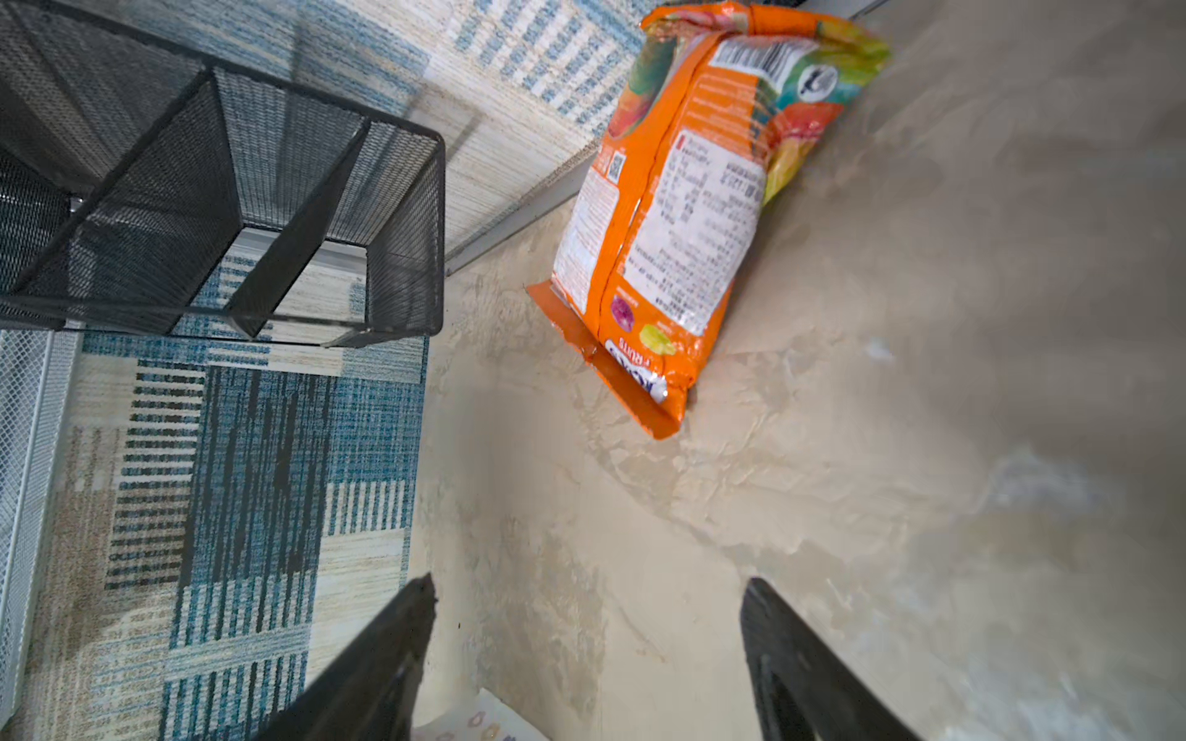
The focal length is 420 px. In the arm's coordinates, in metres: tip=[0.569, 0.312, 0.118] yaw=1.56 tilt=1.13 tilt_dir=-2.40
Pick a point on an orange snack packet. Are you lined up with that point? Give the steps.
Orange snack packet: pixel (743, 75)
Spot straight below the gripper: (796, 559)
Error right in the picture ~ 0.024 m (measured in the arm's xy plane; from this camera angle, the point appears left of the landing spot)
Error up in the picture ~ 0.149 m
Picture right, in the arm's axes = (cos(yaw), sin(yaw)) = (cos(1.56), sin(1.56)) = (0.011, 1.000)
Picture up, in the arm's axes = (-sin(yaw), cos(yaw)) = (-1.000, 0.011)
Move = error right * picture right + error up * picture up = 0.024 * (0.011, 1.000) + 0.149 * (-1.000, 0.011) = (-0.149, 0.026) m
Goal = tip + move = (0.569, 0.312) + (-0.149, 0.026) = (0.420, 0.338) m
Distance to move = sqrt((-0.149)**2 + 0.026**2) = 0.151 m
Lined up (within 0.02 m)? 0.151 >= 0.02, so no
